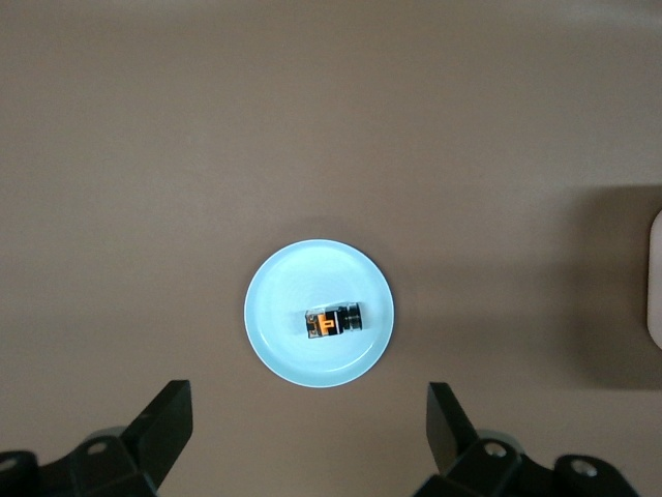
Question: For the gripper to line up with the blue plate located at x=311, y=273, what vertical move in the gripper's own frame is needed? No need to be exact.
Answer: 5 millimeters up.

Question: Measured only along the gripper's pointing direction, how far away from the fingertips is the blue plate? No need to be exact.
Answer: Roughly 347 millimeters ahead of the tips.

